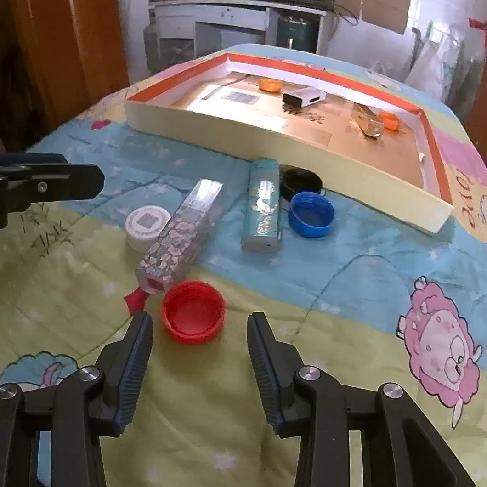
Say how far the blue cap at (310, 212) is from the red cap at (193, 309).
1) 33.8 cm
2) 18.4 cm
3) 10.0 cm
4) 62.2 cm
3)
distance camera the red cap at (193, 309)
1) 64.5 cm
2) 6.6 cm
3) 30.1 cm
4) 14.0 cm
4)
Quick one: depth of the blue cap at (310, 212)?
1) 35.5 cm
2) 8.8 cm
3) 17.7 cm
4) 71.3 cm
3)
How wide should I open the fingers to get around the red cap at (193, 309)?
3.1 cm
